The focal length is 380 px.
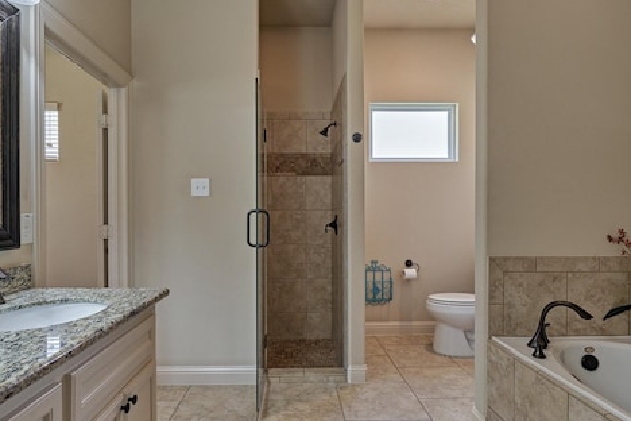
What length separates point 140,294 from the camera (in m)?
1.33

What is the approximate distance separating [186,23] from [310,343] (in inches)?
100

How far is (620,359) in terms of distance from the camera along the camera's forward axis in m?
1.73

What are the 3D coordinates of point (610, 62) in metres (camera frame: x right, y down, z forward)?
(1.40, -0.70, 1.90)

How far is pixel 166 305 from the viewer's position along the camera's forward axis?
8.00ft

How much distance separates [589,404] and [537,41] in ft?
5.12

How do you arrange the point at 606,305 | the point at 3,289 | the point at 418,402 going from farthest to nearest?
the point at 418,402, the point at 606,305, the point at 3,289

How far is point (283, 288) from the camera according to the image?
3.24 meters

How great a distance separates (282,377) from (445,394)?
3.37 feet

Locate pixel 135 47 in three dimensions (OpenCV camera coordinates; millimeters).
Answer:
(-1178, -1057, 2466)

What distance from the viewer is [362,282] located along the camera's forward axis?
2.47 m

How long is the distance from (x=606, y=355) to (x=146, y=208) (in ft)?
8.51

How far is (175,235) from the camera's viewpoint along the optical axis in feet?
8.08

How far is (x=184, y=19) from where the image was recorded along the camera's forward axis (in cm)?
249

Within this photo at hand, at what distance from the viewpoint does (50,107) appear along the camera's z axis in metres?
2.83

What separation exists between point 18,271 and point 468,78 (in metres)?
3.56

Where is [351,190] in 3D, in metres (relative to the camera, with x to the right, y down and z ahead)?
(0.23, -0.12, 2.49)

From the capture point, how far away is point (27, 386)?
2.21 feet

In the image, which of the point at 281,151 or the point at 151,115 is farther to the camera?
the point at 281,151

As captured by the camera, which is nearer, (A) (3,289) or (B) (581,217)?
(A) (3,289)

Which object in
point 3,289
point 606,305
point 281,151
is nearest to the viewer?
point 3,289

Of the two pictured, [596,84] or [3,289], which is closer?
[3,289]

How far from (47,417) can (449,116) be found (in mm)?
3534
